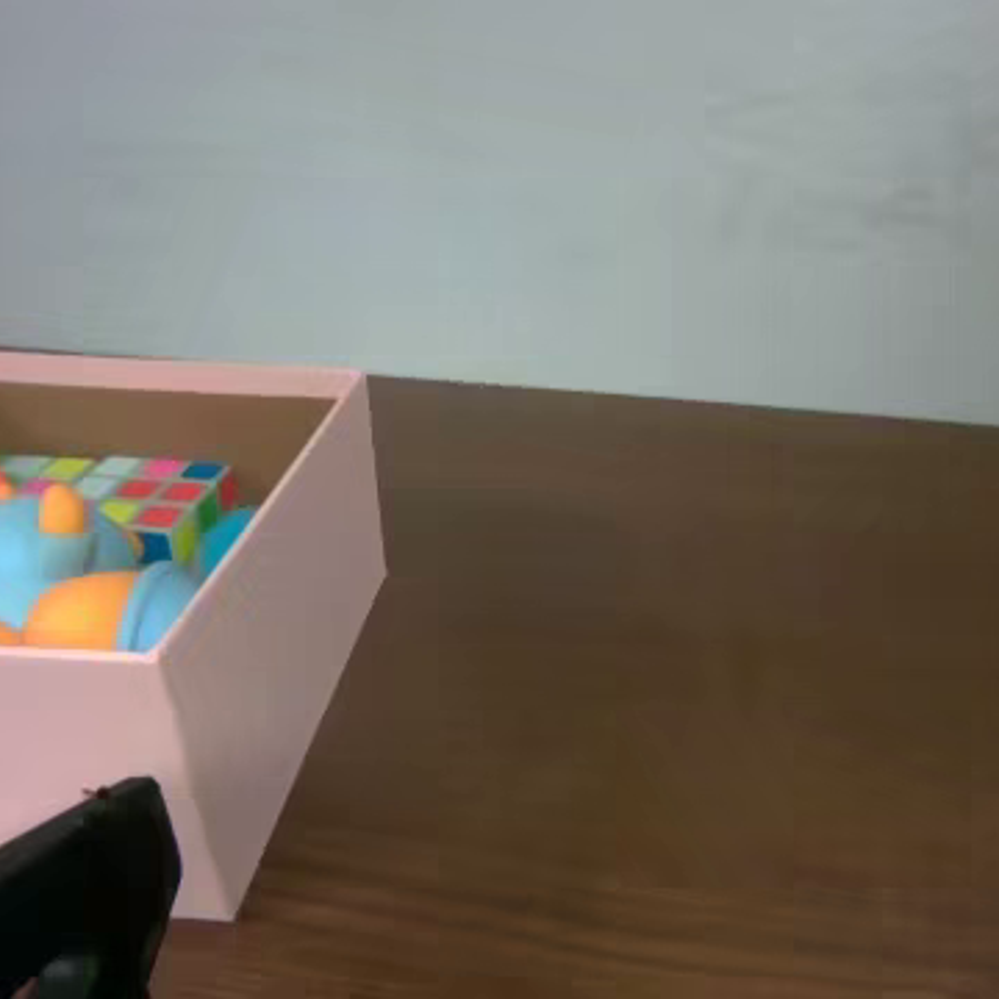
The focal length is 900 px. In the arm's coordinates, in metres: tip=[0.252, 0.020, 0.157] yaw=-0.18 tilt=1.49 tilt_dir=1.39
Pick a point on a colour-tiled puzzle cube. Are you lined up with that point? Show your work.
Colour-tiled puzzle cube: pixel (162, 498)
Where the gripper would land if lowered straight down: below the picture
Gap right in the picture ≈ -0.177 m
Gap up in the picture ≈ 0.249 m
Picture right, in the arm's axes = (cos(yaw), sin(yaw)) = (cos(-0.18), sin(-0.18)) = (0.984, -0.179)
Picture up, in the arm's axes = (-sin(yaw), cos(yaw)) = (0.179, 0.984)
Move = gap right × picture right + gap up × picture up = -0.177 × (0.984, -0.179) + 0.249 × (0.179, 0.984) = (-0.130, 0.277) m
Target = tip + move = (0.252, 0.020) + (-0.130, 0.277) = (0.122, 0.297) m
Distance to move = √((-0.130)² + 0.277²) = 0.306 m
Lined up (within 0.02 m)? 0.306 ≥ 0.02, so no
